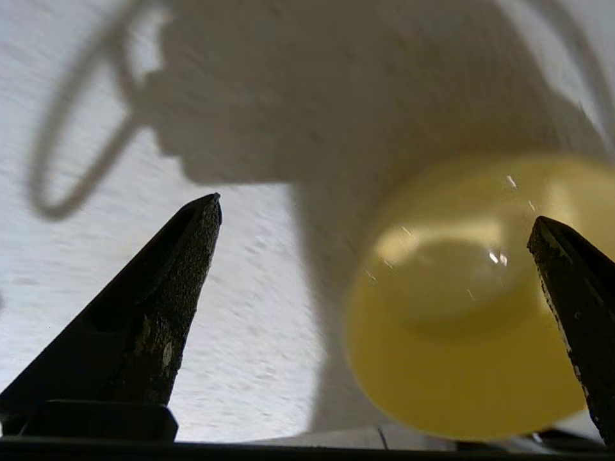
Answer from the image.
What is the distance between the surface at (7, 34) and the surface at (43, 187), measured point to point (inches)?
About 2.2 inches.
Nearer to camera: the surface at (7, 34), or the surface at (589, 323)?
The surface at (589, 323).
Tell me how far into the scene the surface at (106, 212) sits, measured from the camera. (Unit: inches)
About 7.3 inches.
